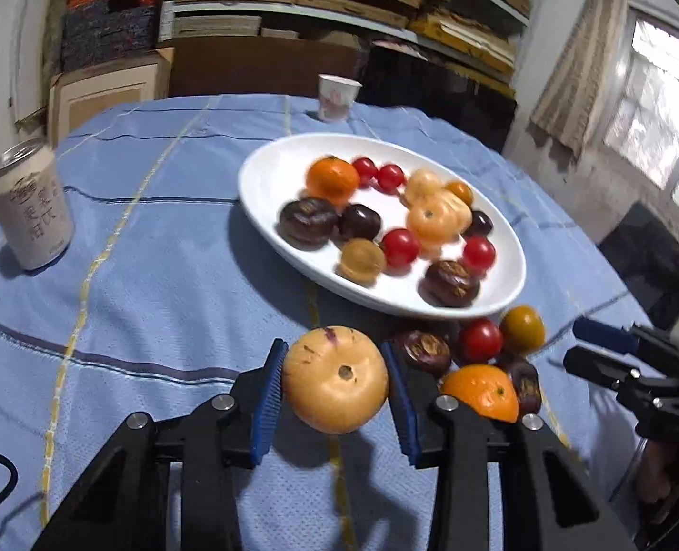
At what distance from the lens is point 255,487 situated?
3.85 inches

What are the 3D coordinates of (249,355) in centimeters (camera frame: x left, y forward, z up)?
(4.7, 14.5, -4.2)

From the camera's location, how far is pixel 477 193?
0.973 feet

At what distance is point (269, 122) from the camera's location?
1.373ft

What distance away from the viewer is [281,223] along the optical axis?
0.631ft

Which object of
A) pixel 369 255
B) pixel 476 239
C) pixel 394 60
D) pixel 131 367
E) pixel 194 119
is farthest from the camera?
pixel 394 60

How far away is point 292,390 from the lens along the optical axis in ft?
0.314

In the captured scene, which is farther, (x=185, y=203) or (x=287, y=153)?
(x=287, y=153)

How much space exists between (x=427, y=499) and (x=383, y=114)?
2.239 feet

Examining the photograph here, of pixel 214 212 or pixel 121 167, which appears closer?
pixel 214 212

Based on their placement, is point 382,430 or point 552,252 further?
point 552,252

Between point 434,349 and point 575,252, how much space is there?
1.243 feet

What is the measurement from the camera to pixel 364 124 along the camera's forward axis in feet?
1.661

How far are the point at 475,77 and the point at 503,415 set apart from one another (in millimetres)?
1704

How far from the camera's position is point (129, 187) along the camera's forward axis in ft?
0.733

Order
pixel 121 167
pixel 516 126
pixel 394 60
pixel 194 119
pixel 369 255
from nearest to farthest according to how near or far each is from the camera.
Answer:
1. pixel 369 255
2. pixel 121 167
3. pixel 194 119
4. pixel 394 60
5. pixel 516 126

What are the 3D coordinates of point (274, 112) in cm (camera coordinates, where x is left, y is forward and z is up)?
(11.7, 46.3, 29.6)

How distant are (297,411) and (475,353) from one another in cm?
11.7

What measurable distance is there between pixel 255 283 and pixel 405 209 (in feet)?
0.548

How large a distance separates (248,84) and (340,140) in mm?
1067

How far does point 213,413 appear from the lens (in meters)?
0.071

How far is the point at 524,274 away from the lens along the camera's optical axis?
0.202 meters

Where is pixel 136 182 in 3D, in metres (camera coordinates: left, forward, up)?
(0.202, 0.232, 0.093)
